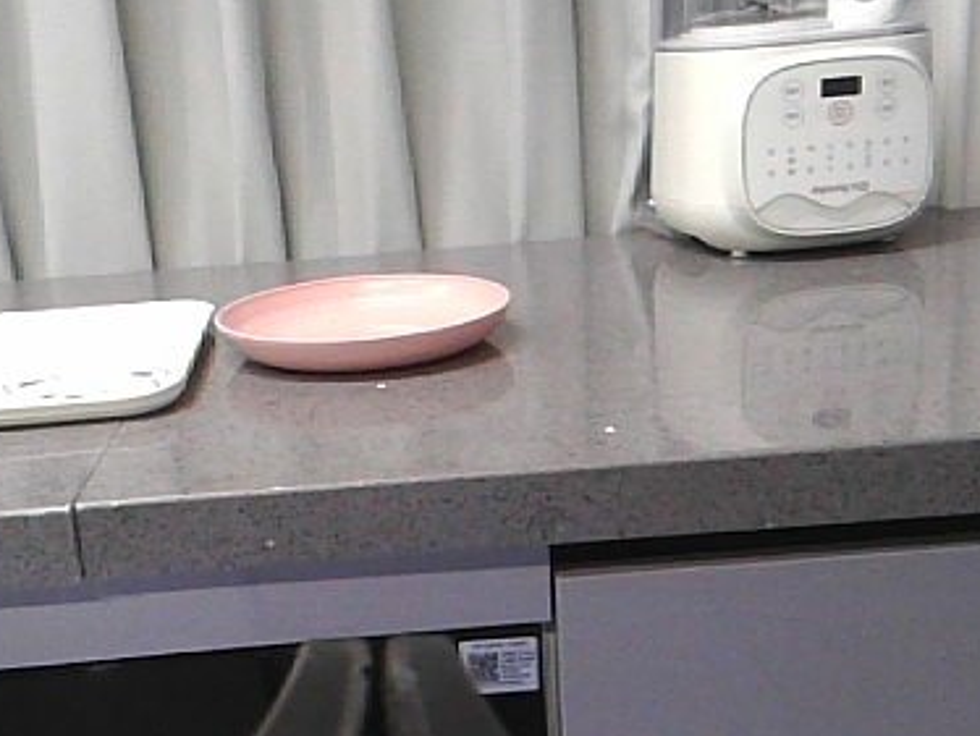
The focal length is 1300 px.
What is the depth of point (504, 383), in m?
0.768
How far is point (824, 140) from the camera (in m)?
1.005
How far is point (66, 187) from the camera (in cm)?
121.7
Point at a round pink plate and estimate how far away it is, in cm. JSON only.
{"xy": [336, 312], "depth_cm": 94.6}
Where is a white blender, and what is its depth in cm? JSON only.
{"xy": [795, 51], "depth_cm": 99.7}
